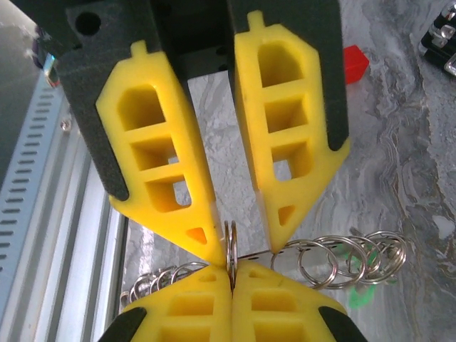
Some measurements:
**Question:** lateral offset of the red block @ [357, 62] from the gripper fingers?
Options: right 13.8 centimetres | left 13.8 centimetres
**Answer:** right 13.8 centimetres

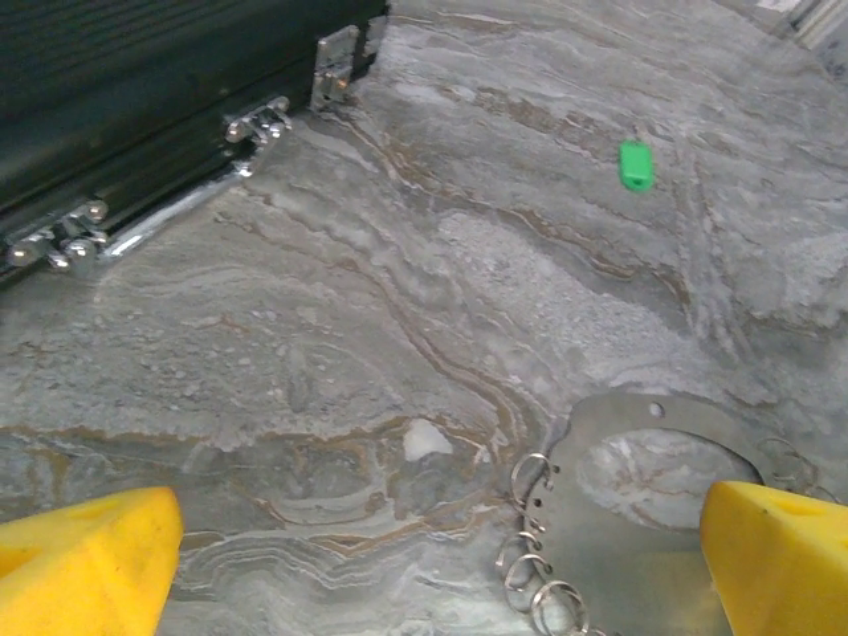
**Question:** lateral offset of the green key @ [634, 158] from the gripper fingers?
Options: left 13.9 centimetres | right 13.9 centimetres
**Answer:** right 13.9 centimetres

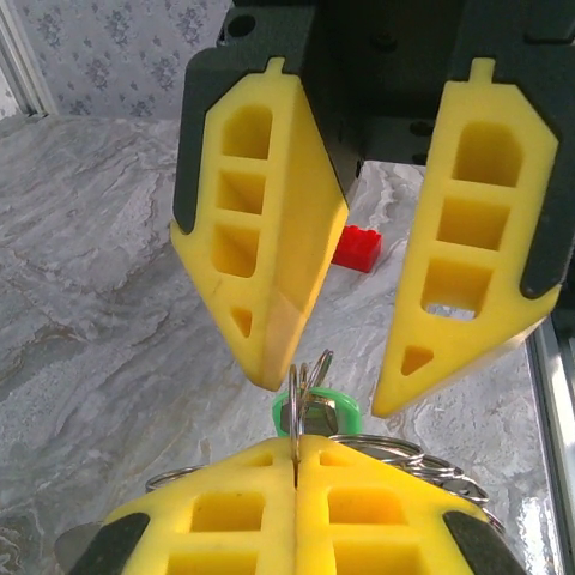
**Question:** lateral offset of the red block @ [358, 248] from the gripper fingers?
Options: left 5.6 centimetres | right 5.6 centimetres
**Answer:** right 5.6 centimetres

